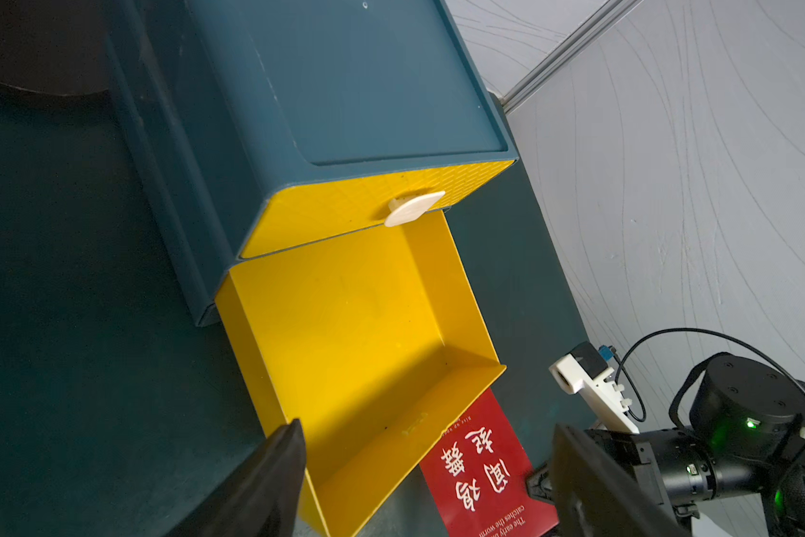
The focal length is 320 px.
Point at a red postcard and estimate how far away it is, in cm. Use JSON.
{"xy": [477, 468], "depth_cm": 30.4}
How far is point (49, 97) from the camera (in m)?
0.240
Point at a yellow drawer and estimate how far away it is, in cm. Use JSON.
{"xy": [355, 326], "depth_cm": 27.4}
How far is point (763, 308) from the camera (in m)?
0.545
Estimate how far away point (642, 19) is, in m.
0.622
